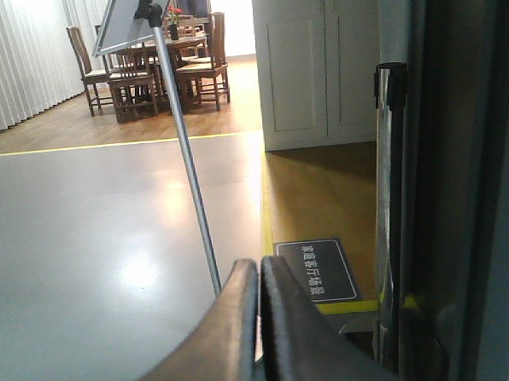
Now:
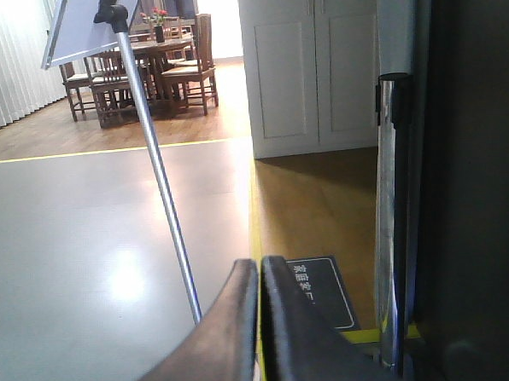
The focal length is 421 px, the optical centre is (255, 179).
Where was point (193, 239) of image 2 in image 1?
[208, 222]
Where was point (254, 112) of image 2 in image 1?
[266, 106]
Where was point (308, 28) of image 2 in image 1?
[318, 26]
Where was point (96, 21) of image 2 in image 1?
[135, 17]
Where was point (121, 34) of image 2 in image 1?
[156, 29]
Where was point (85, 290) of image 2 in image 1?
[110, 265]
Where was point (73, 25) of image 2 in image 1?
[118, 20]
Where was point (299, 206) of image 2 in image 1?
[307, 194]
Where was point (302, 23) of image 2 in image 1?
[313, 21]
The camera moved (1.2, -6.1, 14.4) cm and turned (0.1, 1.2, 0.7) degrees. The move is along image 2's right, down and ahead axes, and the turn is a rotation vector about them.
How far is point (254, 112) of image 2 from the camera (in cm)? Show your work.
Same point in image 1: (266, 106)
Lens distortion: small
Without the rotation = (266, 106) rotated by (-0.1, -1.2, -0.7) degrees = (256, 107)
Shift in y = 107 - 112 = -5 px, too small to triangulate
Depth ≈ 311.2 cm
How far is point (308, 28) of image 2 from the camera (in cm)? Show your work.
Same point in image 1: (318, 26)
Lens distortion: small
Without the rotation = (318, 26) rotated by (-0.1, -1.2, -0.7) degrees = (307, 27)
Shift in x = 307 - 308 = -1 px, too small to triangulate
Depth ≈ 288.8 cm
